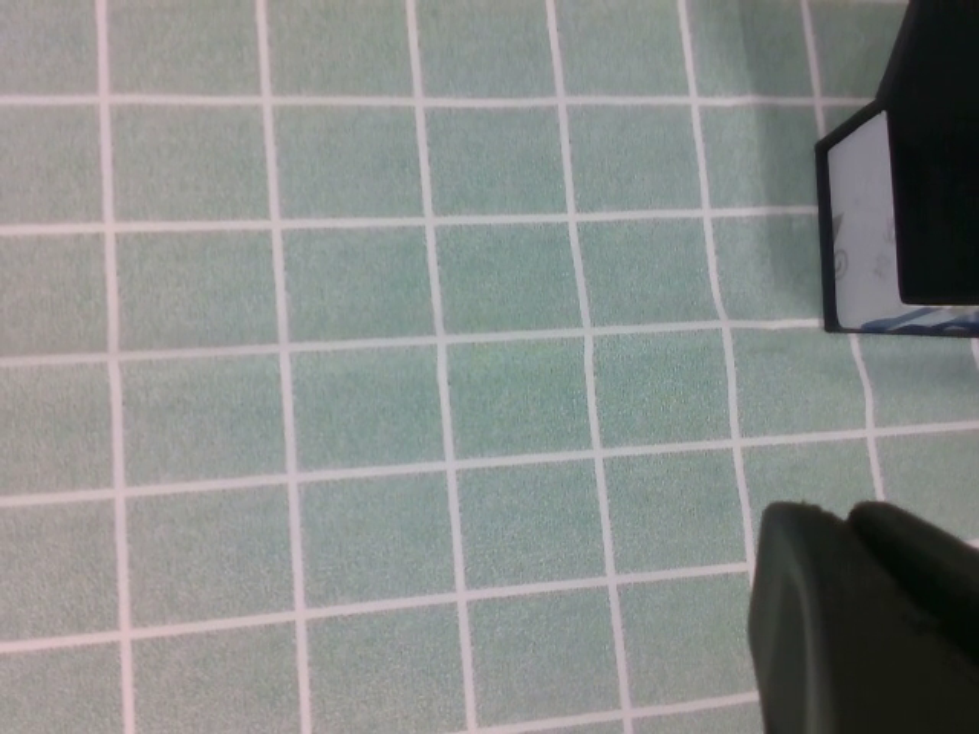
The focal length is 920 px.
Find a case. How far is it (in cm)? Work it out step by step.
Position in the image: (895, 213)
Endpoints: (897, 37), (897, 334)
Size in the image = 334 - 37 = 297 px
Actual size ≈ 9.2 cm
Depth = focal length · actual size / size in the image = 920 · 9.2 / 297 = 28.5 cm
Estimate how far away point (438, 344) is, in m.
0.278
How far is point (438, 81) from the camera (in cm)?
29.3
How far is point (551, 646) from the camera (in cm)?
27.0
